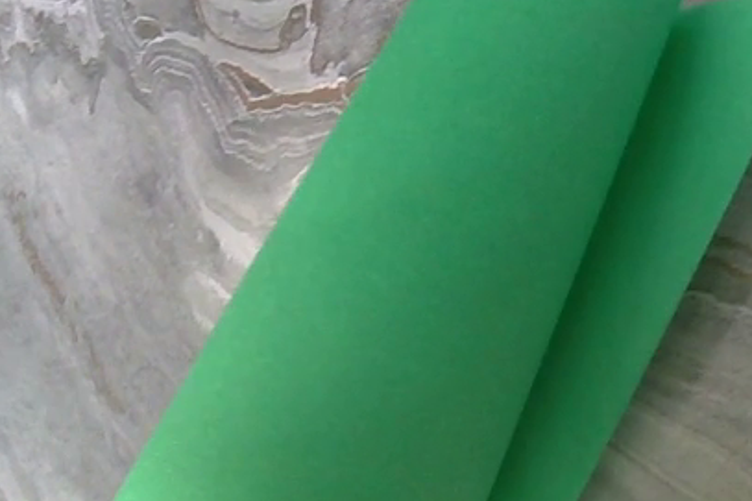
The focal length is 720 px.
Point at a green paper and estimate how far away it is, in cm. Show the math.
Position in the image: (405, 394)
Edge pixels: (285, 212), (625, 403)
Apparent span = √((625 − 285)² + (403 − 212)²) = 390 px
Physical span ≈ 4.8 cm
Distance from the camera = focal length × physical span ÷ apparent span = 720 × 4.8 ÷ 390 = 8.9 cm
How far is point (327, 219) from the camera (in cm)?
7.9
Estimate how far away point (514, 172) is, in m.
0.07
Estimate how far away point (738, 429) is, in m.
0.09
